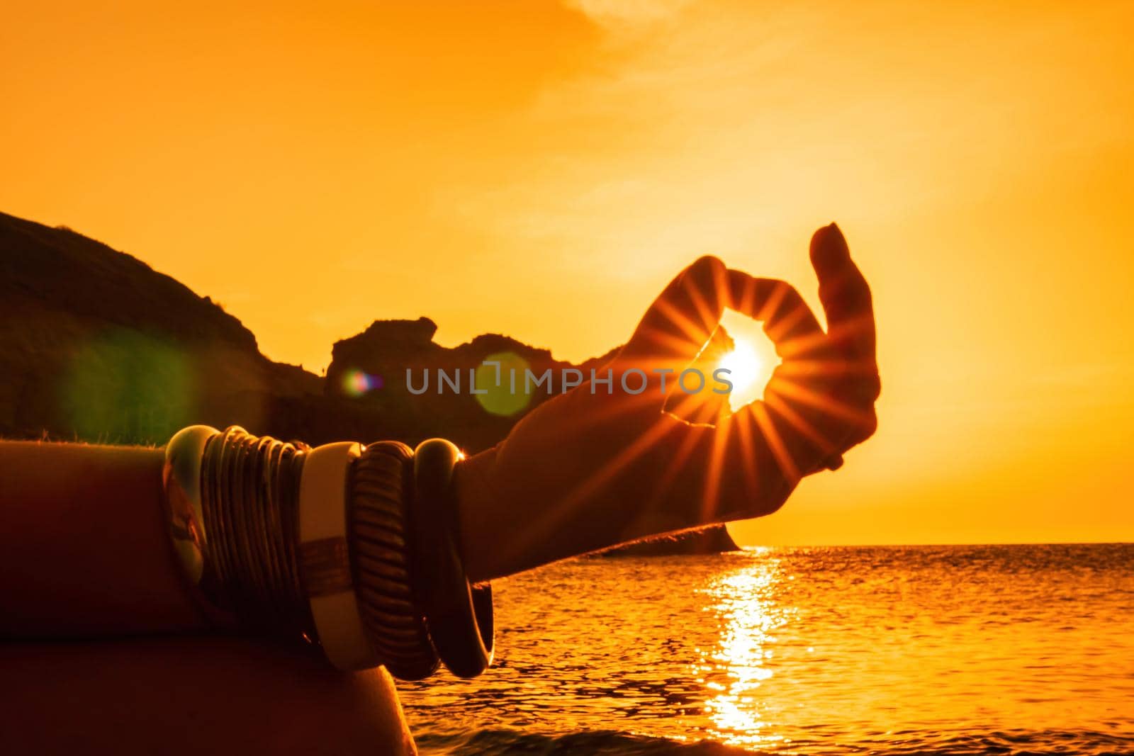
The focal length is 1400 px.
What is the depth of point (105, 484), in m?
0.503
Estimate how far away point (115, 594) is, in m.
0.495
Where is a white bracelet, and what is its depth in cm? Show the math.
Pixel: (332, 557)
Edges: (320, 448), (343, 668)
Apparent span = √((343 - 320)² + (668 - 448)²) = 221 px
True span ≈ 7.6 cm
Depth = focal length · true span / apparent span = 1400 · 7.6 / 221 = 48.1 cm
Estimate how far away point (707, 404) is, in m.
0.474
